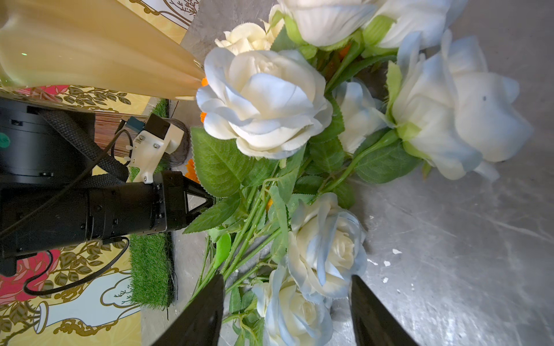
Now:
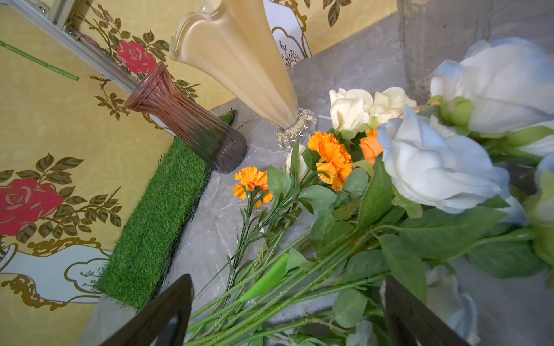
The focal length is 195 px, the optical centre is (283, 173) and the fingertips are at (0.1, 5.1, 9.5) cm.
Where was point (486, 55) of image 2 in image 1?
out of view
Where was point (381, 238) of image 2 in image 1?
[270, 191]
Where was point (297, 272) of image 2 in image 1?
[237, 235]
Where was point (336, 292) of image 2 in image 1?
[273, 238]
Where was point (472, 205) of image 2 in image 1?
[304, 141]
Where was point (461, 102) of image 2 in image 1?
[289, 17]
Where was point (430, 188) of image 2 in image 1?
[261, 139]
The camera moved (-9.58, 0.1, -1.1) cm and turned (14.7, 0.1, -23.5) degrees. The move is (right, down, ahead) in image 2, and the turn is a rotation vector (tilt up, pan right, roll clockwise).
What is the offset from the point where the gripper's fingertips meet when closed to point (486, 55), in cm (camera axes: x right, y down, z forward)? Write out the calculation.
Same point in image 1: out of view, so can't triangulate
Estimated depth ≈ 13.8 cm
Right of the camera ≈ 14.4 cm
Down from the camera ≈ -7.9 cm
From the fingertips = (right, down, depth) - fingertips = (14.4, -7.9, 13.8) - (0.1, 5.1, 9.5) = (14.3, -13.0, 4.3) cm
Between the fingers? no
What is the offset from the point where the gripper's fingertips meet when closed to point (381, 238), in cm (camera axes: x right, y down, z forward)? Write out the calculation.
Same point in image 1: (270, 191)
Lens distortion: small
Corrected for the turn = (270, 191) rotated by (-14.7, -0.1, 23.5) degrees = (252, 235)
Disparity in x = 252 - 381 = -129 px
Pixels from centre = 252 - 283 = -31 px
Depth = (focal length · move right - pixels from centre · move ahead) / disparity = (195 · (-9.58) - (-31) · (-1.1)) / (-129) = (-1868.1 - 34.1) / (-129) = -1902.2 / (-129) = 14.7 cm
Right of the camera ≈ 7.4 cm
Down from the camera ≈ 4.5 cm
From the fingertips = (right, down, depth) - fingertips = (7.4, 4.5, 14.7) - (0.1, 5.1, 9.5) = (7.3, -0.6, 5.2) cm
Between the fingers? no
